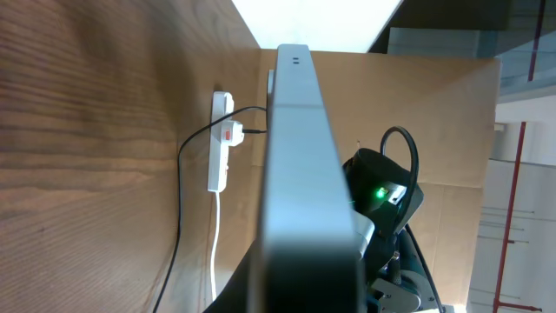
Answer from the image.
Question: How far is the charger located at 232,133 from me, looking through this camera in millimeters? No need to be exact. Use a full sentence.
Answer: The distance from the camera to the charger located at 232,133 is 547 mm.

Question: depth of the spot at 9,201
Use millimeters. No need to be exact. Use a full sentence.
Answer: From where the picture was taken, the spot at 9,201 is about 192 mm away.

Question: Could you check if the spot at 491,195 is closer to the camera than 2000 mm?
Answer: No.

